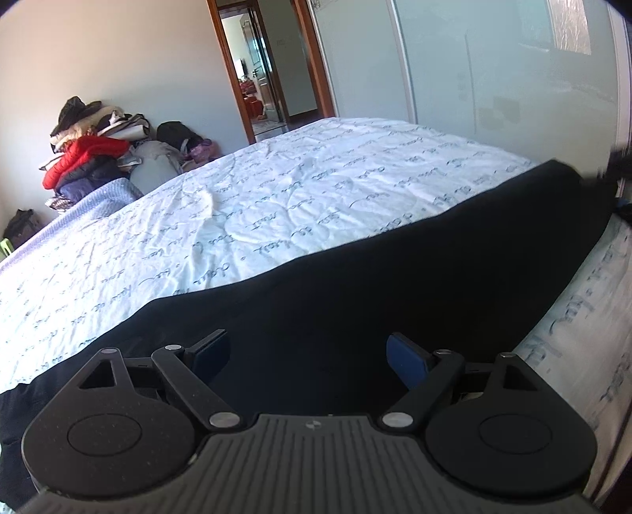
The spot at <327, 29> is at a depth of 115 centimeters.
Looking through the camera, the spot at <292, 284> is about 23 centimeters away.
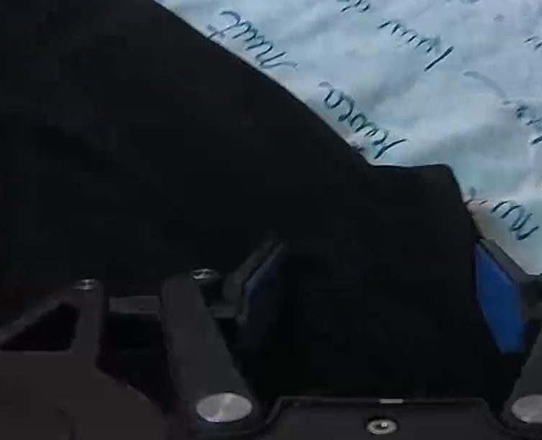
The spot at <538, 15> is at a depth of 28 centimeters.
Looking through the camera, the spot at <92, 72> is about 18 centimeters away.
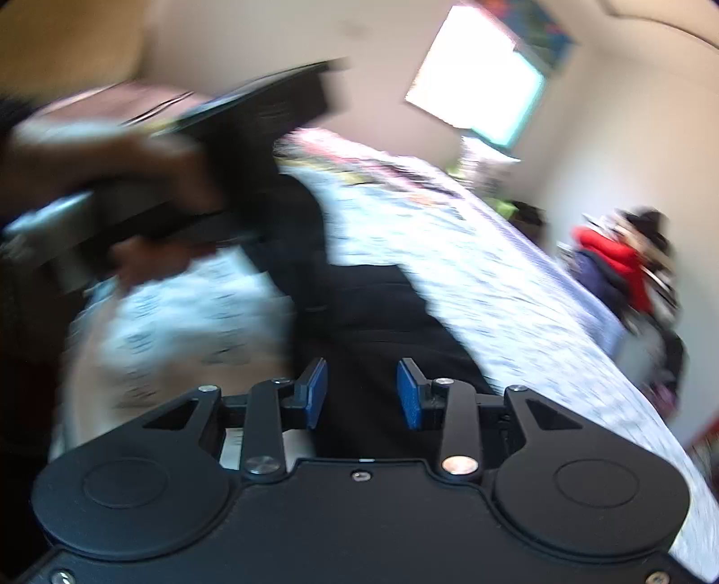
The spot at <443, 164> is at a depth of 249 centimeters.
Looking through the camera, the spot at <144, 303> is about 22 centimeters away.
